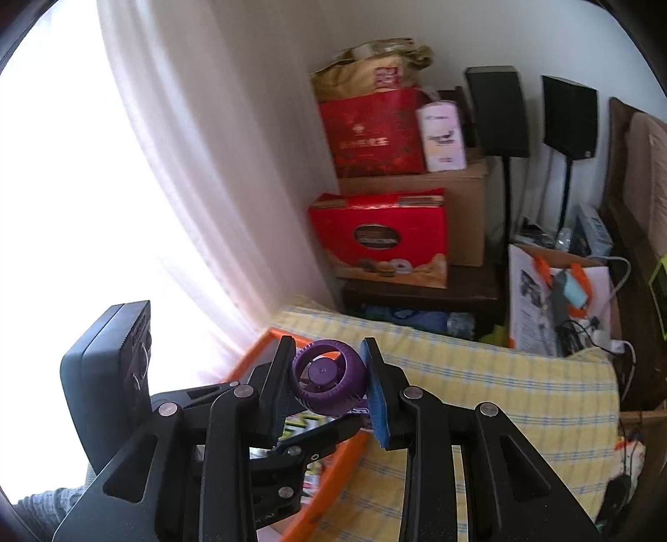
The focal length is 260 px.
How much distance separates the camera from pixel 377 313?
747 millimetres

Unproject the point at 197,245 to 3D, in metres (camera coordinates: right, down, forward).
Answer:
(-0.194, -0.047, 0.347)

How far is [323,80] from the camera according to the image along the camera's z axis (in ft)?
1.567

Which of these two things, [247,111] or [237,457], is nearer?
[237,457]

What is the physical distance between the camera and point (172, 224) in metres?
0.319

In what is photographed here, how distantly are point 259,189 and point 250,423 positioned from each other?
1.385 ft

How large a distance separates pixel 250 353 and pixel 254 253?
195 millimetres

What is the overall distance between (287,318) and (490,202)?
77.6cm

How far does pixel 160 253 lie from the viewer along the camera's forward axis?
343 millimetres

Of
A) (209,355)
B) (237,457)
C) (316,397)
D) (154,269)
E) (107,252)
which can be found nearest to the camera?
(237,457)

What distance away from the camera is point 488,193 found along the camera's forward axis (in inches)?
28.71

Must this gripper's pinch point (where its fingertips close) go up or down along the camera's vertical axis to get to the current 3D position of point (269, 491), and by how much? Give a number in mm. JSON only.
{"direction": "down", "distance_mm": 67}

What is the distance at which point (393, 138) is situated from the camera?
0.493 metres

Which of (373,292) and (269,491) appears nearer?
(269,491)

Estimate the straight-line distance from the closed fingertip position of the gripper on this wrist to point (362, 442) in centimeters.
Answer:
17.7

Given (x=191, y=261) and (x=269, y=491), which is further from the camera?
(x=191, y=261)

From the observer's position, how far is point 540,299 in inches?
17.88

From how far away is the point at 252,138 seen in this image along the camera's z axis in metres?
0.380

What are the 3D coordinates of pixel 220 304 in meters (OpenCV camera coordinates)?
(-0.194, 0.050, 0.437)

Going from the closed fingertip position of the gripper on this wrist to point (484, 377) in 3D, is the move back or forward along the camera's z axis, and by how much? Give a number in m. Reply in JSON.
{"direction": "forward", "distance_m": 0.128}

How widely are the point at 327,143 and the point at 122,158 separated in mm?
462

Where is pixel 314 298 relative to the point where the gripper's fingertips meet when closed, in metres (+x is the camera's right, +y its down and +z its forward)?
(-0.033, 0.014, 0.475)

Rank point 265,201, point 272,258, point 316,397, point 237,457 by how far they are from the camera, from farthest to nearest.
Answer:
point 272,258 > point 265,201 > point 316,397 > point 237,457

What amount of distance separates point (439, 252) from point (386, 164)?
0.774 ft

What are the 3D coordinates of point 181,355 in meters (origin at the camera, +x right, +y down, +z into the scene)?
(-0.324, 0.175, 0.487)

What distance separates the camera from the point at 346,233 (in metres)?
0.611

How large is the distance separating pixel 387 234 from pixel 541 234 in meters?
0.580
